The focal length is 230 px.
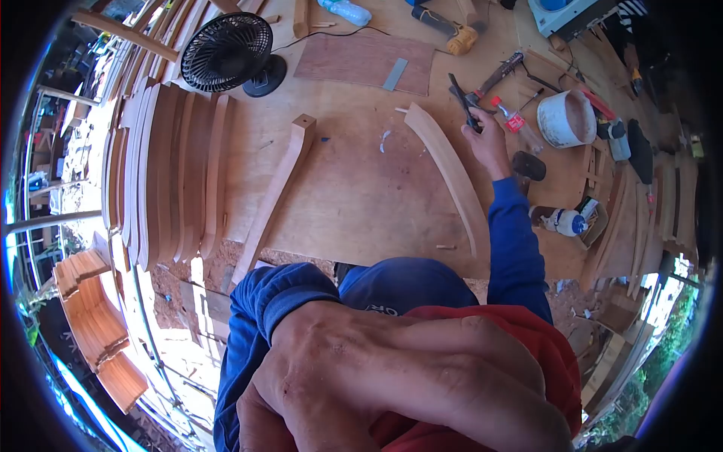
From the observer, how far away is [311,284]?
19.0 centimetres

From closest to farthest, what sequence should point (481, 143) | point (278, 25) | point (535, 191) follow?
point (481, 143) → point (535, 191) → point (278, 25)

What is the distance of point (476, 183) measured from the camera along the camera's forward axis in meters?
0.498

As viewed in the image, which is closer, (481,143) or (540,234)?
(481,143)

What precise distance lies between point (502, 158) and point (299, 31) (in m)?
0.642

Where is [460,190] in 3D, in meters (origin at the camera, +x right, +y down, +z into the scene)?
(0.236, -0.061, 0.495)

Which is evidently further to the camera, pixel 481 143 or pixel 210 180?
pixel 210 180

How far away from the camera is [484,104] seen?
0.477m

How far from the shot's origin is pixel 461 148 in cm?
50.9

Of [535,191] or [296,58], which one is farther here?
[296,58]

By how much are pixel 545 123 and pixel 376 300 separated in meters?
0.610

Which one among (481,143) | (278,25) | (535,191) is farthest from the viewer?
(278,25)

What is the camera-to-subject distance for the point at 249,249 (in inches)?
22.54

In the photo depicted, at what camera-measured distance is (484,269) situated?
0.514m

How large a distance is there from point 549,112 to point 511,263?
0.418 m

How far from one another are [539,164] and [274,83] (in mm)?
756

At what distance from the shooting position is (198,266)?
1492mm

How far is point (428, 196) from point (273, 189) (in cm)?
38.7

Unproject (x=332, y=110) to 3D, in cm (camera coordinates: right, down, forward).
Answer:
(-6.5, -27.5, 55.5)

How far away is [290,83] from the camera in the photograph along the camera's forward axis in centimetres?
55.5

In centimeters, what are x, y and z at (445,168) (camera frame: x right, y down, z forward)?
(20.0, -11.2, 49.8)

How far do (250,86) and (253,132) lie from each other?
148mm

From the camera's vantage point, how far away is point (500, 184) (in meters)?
0.346
